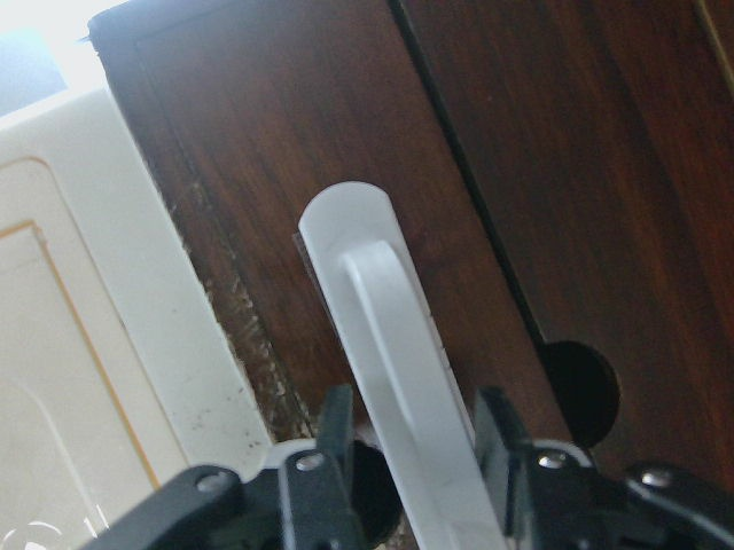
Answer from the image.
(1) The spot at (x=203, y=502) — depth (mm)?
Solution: That's 95 mm.
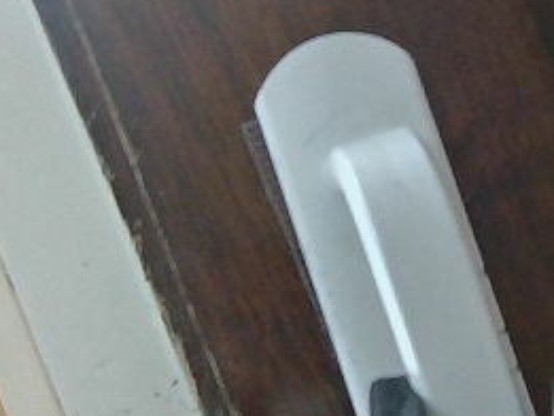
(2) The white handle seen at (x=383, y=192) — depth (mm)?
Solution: That's 152 mm.
